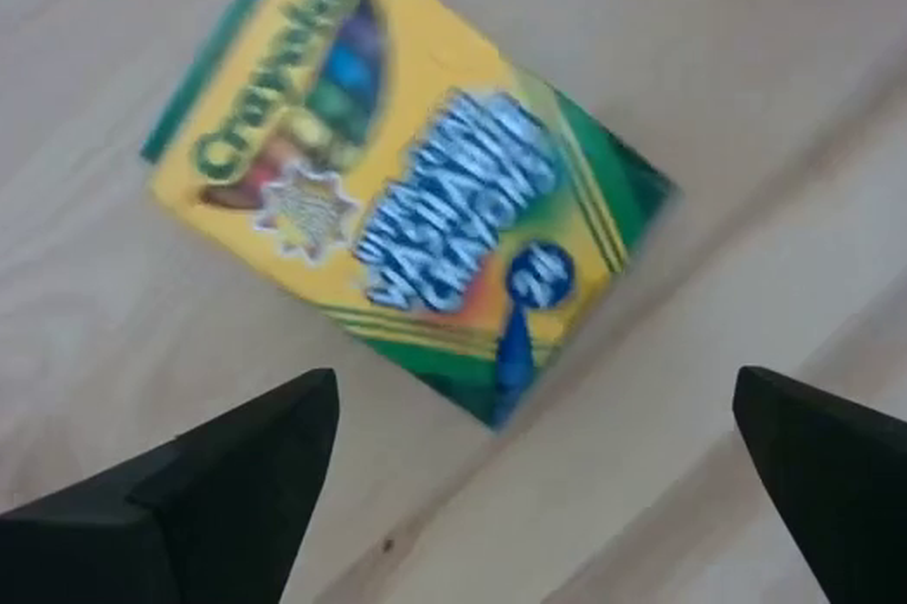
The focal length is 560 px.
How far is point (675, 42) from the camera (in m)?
0.151
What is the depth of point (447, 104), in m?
0.123
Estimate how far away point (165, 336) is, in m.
0.154
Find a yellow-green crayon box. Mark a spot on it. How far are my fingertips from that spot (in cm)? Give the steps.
Where the fingertips would meet: at (540, 395), depth ≈ 11.0 cm
Yellow-green crayon box: at (386, 165), depth ≈ 12.5 cm
Ahead = object depth - fingertip depth = 12.5 - 11.0 = 1.5 cm
Right of the fingertips ≈ -3.3 cm
Down from the fingertips ≈ -4.8 cm
Straight-line distance = sqrt(ahead^2 + right^2 + down^2) = sqrt(1.5^2 + (-3.3)^2 + (-4.8)^2) = 6.0 cm
